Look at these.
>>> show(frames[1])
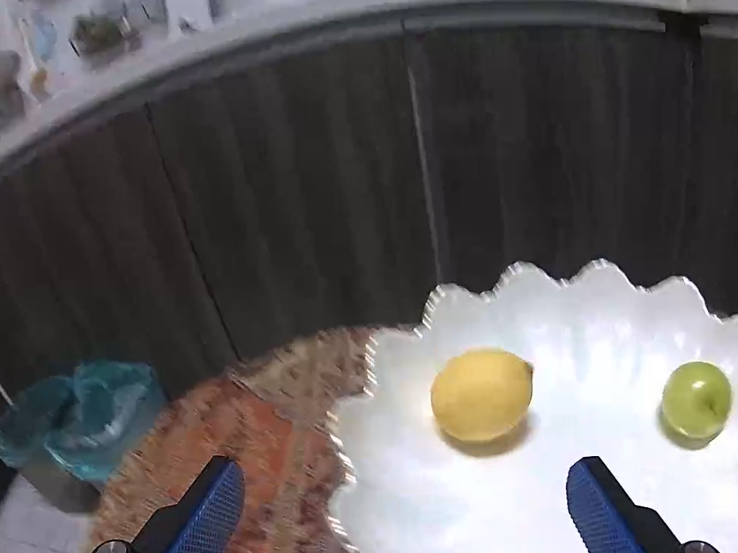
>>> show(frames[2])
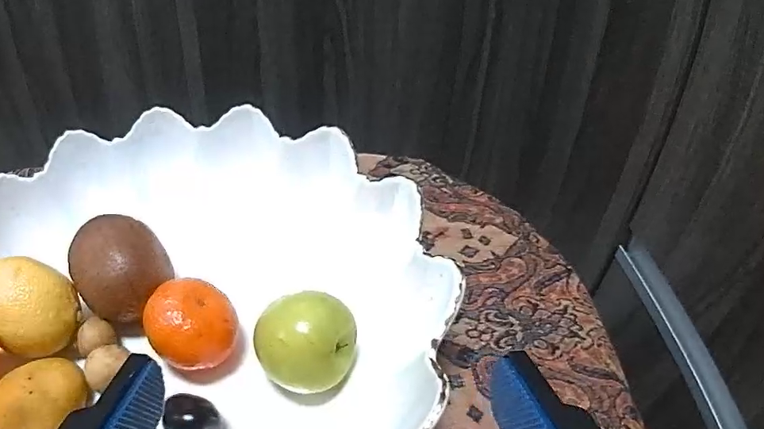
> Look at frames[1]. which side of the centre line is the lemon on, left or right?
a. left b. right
b
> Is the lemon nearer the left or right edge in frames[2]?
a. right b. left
b
